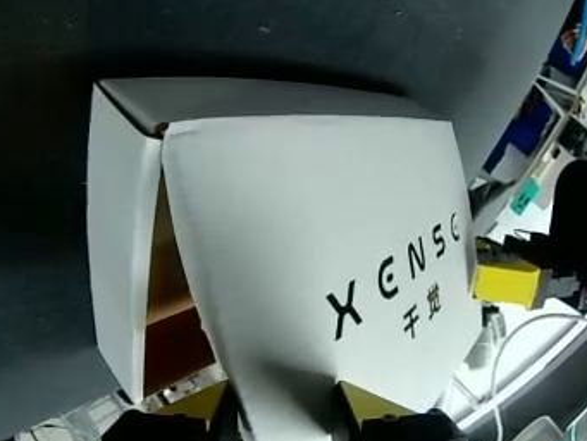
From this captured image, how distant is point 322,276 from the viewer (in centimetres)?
11.5

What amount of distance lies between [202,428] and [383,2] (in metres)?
0.187

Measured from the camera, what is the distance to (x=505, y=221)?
3.964 meters

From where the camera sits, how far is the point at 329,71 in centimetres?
16.4

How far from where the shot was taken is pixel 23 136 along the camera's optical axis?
83 mm

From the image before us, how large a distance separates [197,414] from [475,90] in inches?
14.54

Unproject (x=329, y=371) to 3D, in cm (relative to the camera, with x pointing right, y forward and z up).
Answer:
(1.3, 11.7, -5.2)

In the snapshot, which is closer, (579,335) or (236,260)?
(236,260)

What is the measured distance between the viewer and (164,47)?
101 millimetres

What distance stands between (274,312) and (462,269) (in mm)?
158

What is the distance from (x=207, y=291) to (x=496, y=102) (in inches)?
18.12

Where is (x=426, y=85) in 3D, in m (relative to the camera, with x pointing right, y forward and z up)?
(0.096, 0.240, 0.100)

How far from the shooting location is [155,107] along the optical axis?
0.268 feet

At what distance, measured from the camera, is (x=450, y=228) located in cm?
19.5

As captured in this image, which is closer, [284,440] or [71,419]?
[284,440]

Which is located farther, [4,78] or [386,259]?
[386,259]

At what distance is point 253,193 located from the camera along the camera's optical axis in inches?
3.77
